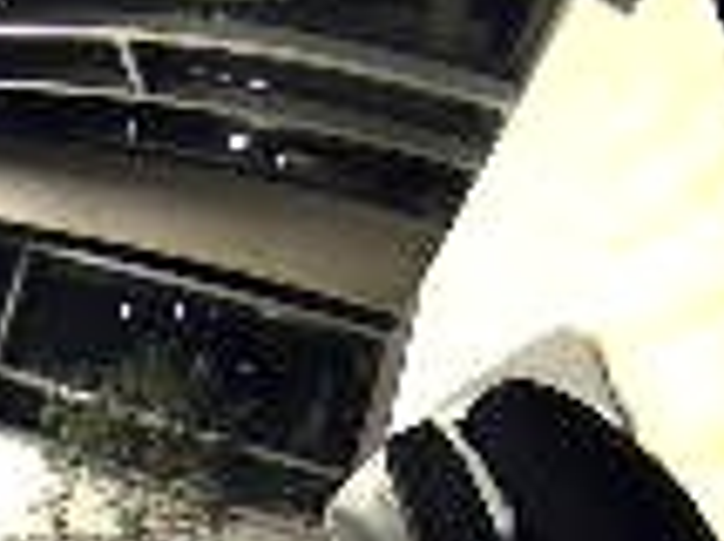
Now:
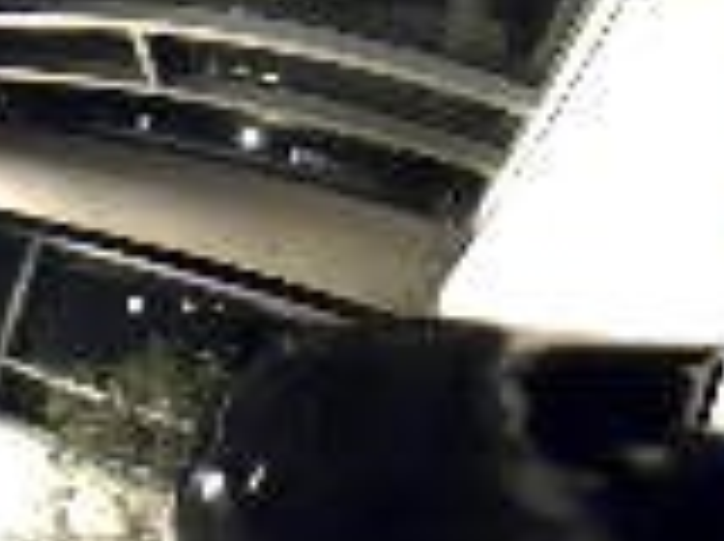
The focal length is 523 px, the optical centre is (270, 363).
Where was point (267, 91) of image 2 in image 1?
[253, 96]
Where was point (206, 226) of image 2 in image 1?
[196, 229]
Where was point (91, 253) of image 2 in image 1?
[82, 259]
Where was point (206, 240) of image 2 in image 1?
[196, 243]
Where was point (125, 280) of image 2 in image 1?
[116, 285]
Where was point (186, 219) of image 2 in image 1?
[175, 224]
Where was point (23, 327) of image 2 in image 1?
[16, 334]
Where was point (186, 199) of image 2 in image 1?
[175, 204]
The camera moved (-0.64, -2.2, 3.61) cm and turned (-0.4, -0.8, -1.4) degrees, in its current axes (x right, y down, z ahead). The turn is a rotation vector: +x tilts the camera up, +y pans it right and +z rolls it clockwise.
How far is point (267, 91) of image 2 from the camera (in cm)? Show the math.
Same point in image 1: (253, 96)
Lens distortion: too large to triangulate
Depth ≈ 245.8 cm
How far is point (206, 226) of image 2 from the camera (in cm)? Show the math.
Same point in image 1: (196, 229)
Lens distortion: small
With the camera's turn undone = (196, 229) rotated by (0.4, 0.8, 1.4) degrees = (207, 224)
Parallax in y = 224 - 226 = -2 px, too small to triangulate
Depth ≈ 268.7 cm
